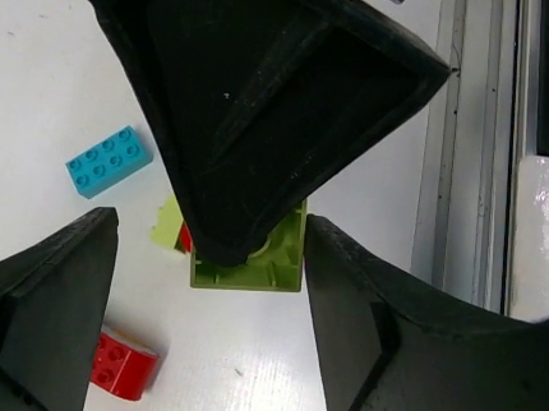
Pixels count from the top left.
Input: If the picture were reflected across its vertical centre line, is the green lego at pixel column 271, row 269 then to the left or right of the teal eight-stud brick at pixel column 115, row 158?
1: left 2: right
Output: 1
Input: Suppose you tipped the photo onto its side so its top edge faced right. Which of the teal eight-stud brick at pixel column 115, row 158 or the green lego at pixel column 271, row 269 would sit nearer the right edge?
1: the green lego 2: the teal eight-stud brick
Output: 2
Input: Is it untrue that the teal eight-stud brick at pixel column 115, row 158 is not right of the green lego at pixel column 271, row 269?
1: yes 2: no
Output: 2
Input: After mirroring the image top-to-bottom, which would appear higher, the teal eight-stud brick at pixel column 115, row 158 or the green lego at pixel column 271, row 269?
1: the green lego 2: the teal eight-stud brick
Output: 1
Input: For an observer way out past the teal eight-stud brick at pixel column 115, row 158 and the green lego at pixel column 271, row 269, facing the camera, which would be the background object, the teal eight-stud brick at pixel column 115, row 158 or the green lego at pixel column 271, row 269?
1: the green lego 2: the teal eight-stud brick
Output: 1
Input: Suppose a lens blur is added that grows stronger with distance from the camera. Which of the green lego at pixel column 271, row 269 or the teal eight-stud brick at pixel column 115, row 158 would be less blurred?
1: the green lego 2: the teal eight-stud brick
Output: 1
